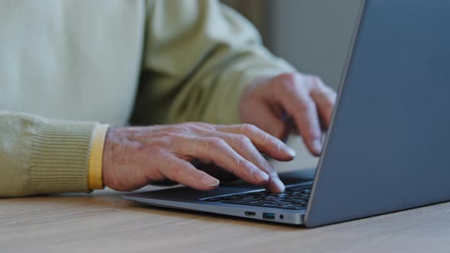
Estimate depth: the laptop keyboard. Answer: About 81.0 centimeters.
